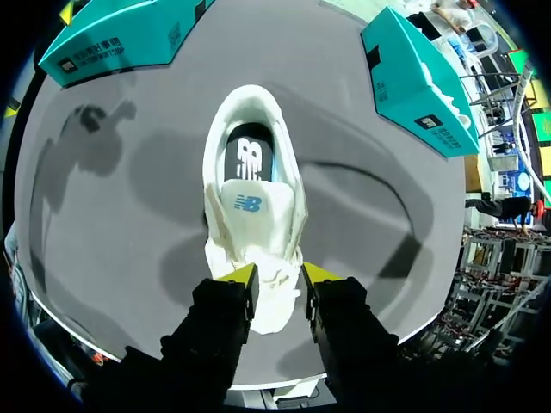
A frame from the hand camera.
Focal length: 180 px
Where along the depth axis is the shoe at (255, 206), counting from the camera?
13.3 cm
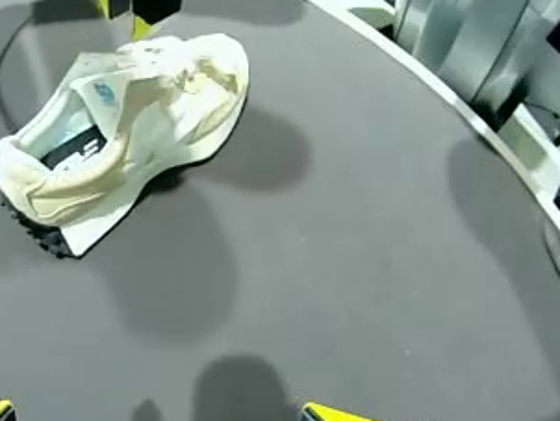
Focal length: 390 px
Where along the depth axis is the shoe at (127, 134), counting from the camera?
28.9 cm
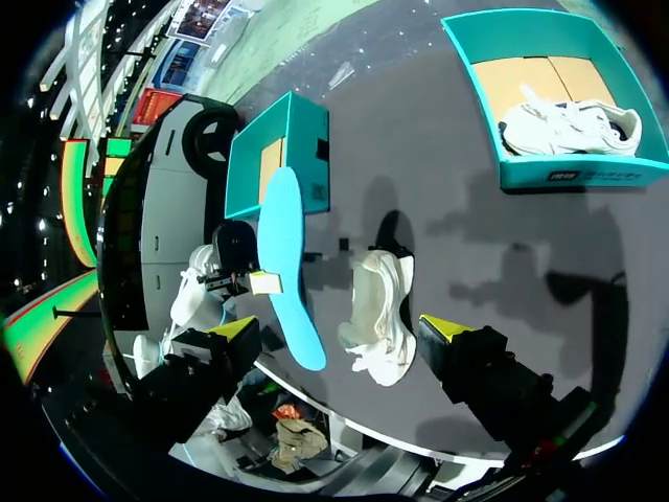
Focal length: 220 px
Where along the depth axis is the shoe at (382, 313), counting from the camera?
33.5 cm
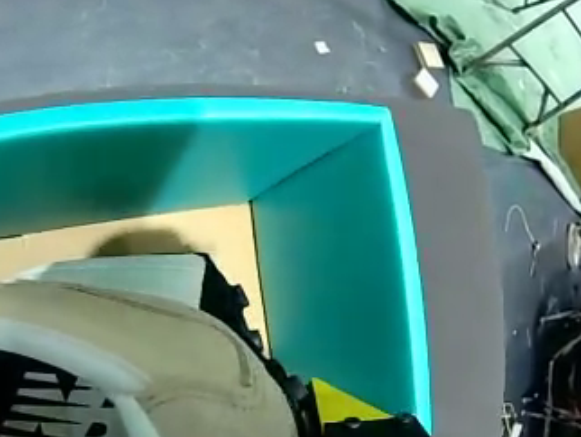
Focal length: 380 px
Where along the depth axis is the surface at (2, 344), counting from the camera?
6.3 cm
